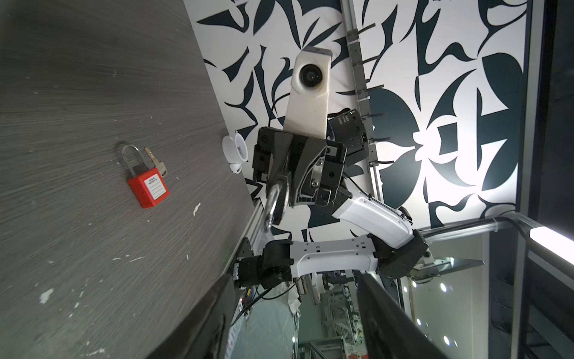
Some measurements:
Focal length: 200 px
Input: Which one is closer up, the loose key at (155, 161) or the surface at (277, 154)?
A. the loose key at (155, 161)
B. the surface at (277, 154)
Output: B.
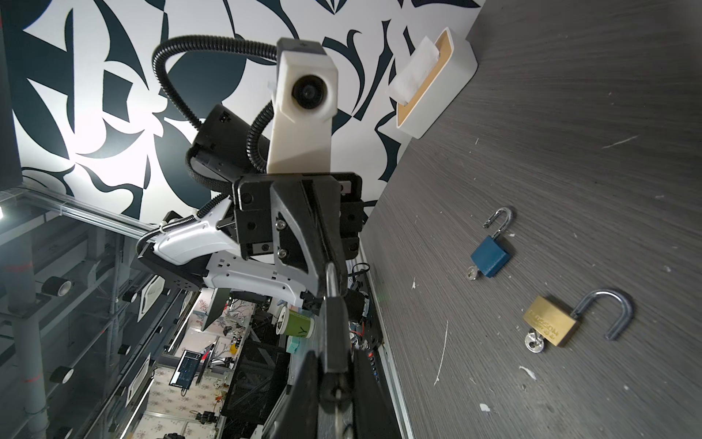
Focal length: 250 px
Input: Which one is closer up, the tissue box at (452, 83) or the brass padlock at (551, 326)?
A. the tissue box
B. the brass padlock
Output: B.
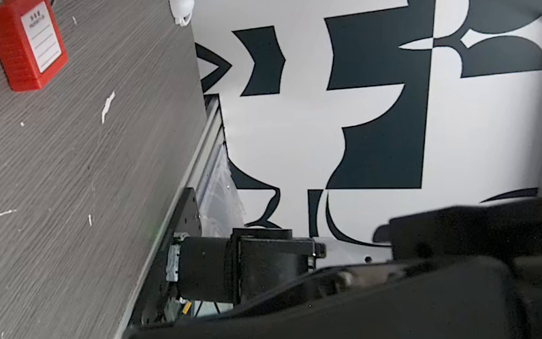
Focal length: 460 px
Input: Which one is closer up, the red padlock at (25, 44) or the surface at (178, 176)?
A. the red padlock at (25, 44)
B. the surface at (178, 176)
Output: A.
